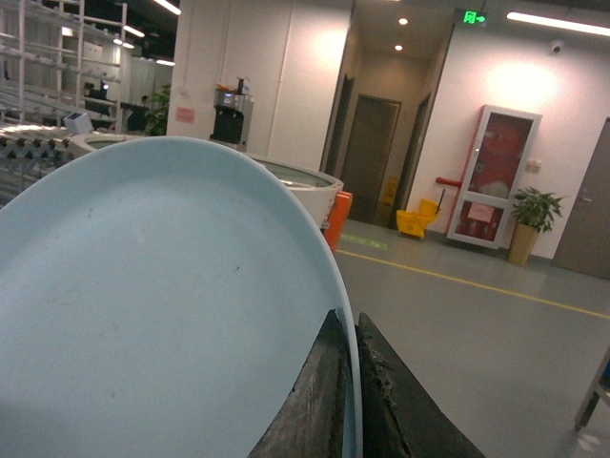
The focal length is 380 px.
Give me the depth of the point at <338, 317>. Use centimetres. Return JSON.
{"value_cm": 9.6}
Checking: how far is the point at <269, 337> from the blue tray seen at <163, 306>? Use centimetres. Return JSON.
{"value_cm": 4.1}
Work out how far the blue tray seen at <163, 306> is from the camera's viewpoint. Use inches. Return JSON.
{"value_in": 5.1}
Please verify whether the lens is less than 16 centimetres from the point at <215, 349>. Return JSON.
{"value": true}
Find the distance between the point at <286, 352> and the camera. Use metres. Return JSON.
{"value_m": 0.100}
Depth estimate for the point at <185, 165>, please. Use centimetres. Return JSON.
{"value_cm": 13.7}
